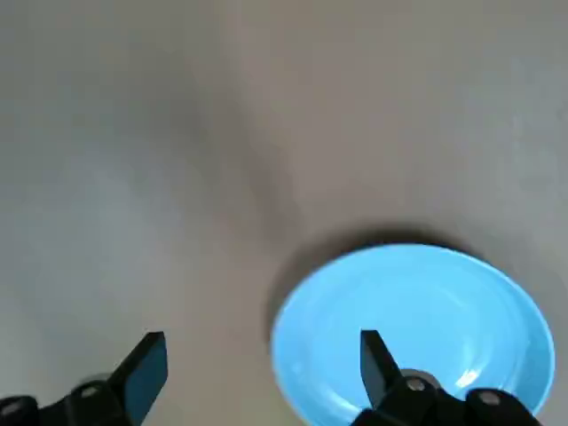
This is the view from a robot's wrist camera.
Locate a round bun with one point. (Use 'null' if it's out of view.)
null
Using depth, how far is point (358, 29) from point (414, 148)?
8.2 cm.
Check whether the distance from the camera to the blue plate at (413, 332) is below 50 cm. Answer yes or no. (Use 'null' if it's out of view.)
Yes.
